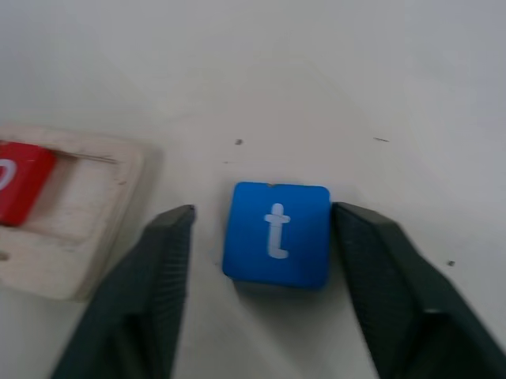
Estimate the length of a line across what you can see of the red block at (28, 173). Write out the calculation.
Physical size ~ 2.9 cm
Edge pixels: (28, 144), (28, 213)
Apparent size = 213 - 144 = 69 px
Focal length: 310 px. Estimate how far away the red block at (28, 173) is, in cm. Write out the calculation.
Distance from the camera = focal length * physical size / apparent size = 310 * 2.9 / 69 = 13.0 cm
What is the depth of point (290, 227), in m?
0.102
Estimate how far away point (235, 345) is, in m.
0.103
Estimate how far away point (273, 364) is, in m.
0.100
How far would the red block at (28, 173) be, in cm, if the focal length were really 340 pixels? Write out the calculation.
Distance from the camera = focal length * physical size / apparent size = 340 * 2.9 / 69 = 14.3 cm
